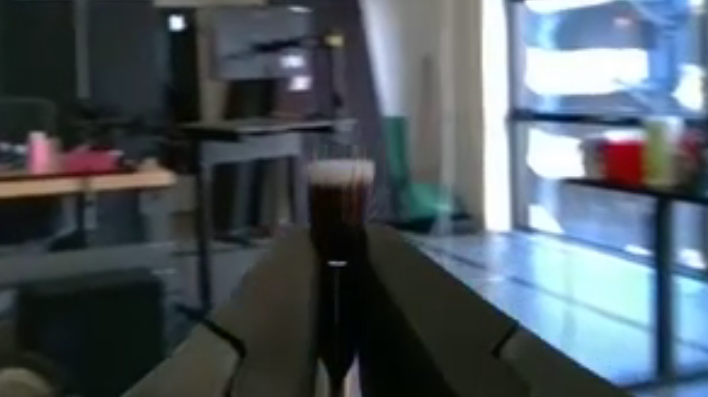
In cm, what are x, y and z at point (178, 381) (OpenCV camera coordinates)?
(-1.5, 1.5, 6.4)

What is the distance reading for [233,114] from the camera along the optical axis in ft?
10.723

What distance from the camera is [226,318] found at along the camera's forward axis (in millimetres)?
77

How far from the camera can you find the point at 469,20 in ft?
17.064

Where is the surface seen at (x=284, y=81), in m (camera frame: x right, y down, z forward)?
(-0.308, -0.510, 3.358)

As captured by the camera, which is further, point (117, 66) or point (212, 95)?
point (117, 66)

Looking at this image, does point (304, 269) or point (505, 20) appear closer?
point (304, 269)

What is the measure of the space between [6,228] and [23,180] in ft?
0.705

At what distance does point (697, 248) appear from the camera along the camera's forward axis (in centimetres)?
428.3

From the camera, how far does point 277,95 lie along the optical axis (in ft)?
11.054

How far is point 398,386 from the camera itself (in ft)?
0.264

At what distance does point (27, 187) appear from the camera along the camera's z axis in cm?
251.6

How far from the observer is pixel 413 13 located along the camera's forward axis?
201.60 inches

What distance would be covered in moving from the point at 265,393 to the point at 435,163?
5.295 metres

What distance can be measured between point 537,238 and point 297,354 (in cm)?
534.1

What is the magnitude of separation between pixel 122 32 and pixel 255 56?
1.379m

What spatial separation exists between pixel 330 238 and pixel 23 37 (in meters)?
4.347

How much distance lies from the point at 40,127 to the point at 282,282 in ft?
10.022

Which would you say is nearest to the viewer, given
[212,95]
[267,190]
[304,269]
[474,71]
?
[304,269]

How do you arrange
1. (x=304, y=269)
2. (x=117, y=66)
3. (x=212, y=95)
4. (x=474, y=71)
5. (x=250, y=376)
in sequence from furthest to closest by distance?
(x=474, y=71)
(x=117, y=66)
(x=212, y=95)
(x=304, y=269)
(x=250, y=376)

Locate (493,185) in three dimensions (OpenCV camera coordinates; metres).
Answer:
(0.895, -0.100, 5.359)

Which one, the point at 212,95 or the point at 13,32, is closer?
the point at 212,95

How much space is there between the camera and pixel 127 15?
4.254 m
